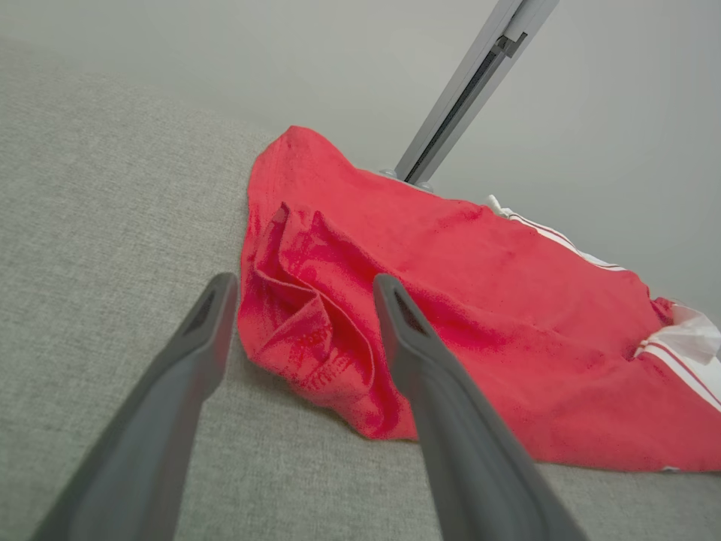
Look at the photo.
greater camera distance (the spot at [598, 371], the spot at [414, 462]):
The spot at [598, 371].
the spot at [686, 333] range from camera:
30.8 cm.
the spot at [512, 385] z distance from camera:
19.6 cm.
viewer distance to the spot at [632, 207]:
74.5 cm.
the spot at [498, 374] depth:
19.9 cm.
the spot at [61, 113] depth from viewpoint:
20.7 cm.
